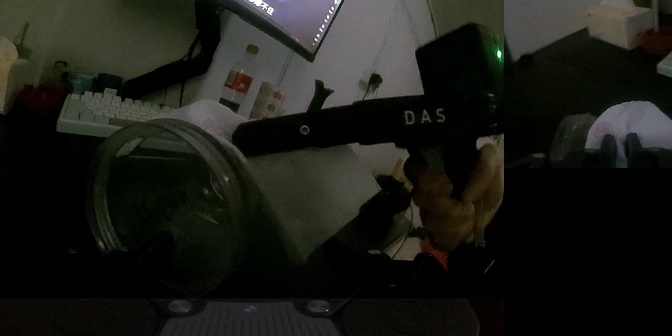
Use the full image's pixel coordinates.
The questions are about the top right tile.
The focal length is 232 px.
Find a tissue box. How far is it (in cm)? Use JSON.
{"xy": [620, 26], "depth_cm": 47.5}
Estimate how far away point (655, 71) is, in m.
0.413
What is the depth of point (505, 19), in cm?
109.9
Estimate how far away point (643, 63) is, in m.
0.442
